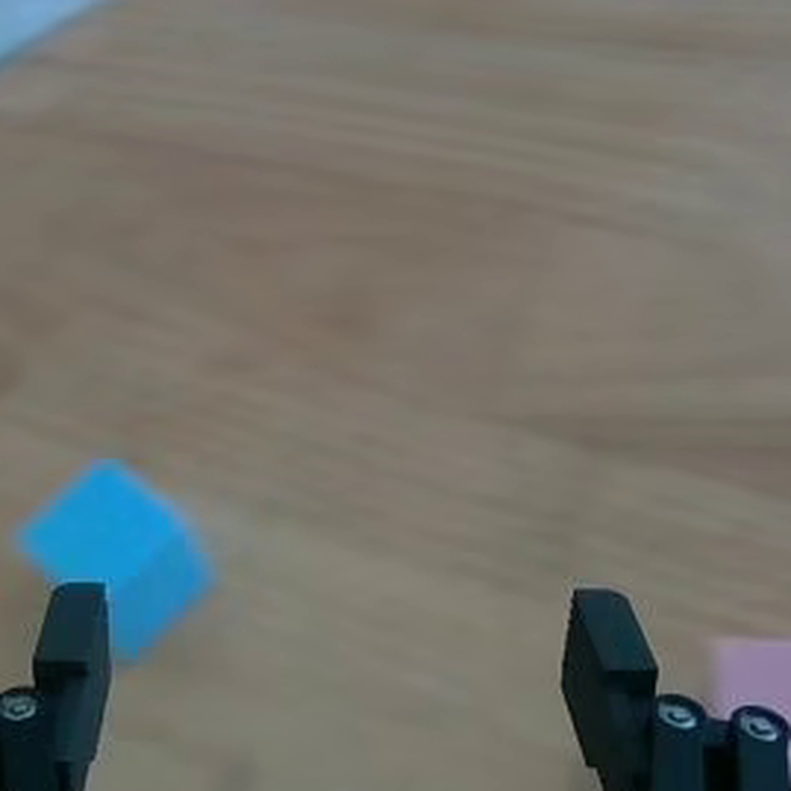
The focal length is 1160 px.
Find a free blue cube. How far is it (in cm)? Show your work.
Pixel: (107, 530)
Endpoints: (63, 492), (177, 615)
Apparent span = sqrt((177 - 63)**2 + (615 - 492)**2) = 168 px
Physical span ~ 4.1 cm
Distance from the camera = focal length * physical span / apparent span = 1160 * 4.1 / 168 = 28.3 cm
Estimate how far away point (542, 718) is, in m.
0.25
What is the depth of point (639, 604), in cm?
26.6
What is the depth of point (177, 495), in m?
0.31
